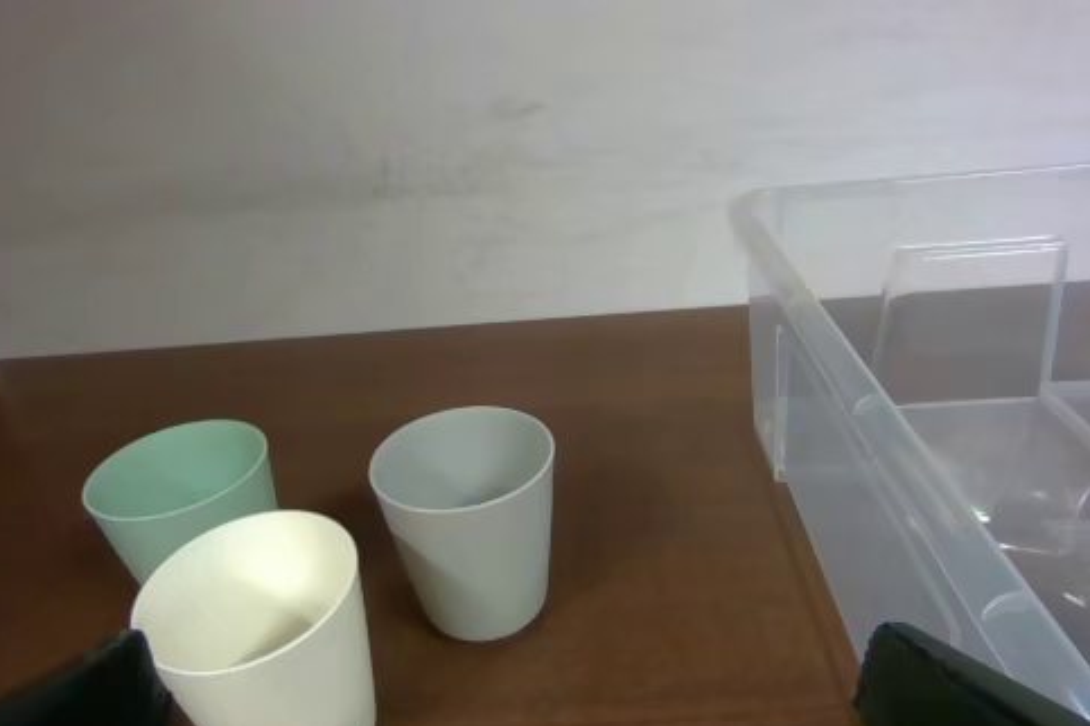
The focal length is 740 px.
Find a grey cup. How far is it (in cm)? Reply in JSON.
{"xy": [463, 463], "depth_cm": 34.5}
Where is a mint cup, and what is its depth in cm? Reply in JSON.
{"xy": [183, 481], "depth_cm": 35.6}
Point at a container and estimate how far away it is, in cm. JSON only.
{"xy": [996, 307], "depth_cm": 41.5}
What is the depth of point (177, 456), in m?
0.352
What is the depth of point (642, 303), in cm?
62.0
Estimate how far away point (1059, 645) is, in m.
0.129
